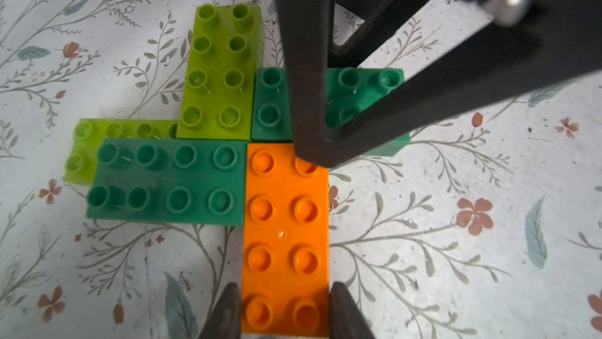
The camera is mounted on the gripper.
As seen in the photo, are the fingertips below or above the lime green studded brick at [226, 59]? The fingertips appear below the lime green studded brick at [226, 59] in the photo.
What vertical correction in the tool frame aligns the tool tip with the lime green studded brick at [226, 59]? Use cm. It's 7 cm up.
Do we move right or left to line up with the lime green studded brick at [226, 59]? From what I can see, left.
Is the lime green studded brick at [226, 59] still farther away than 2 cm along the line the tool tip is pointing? yes
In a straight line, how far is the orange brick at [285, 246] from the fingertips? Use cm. Close to 2 cm.
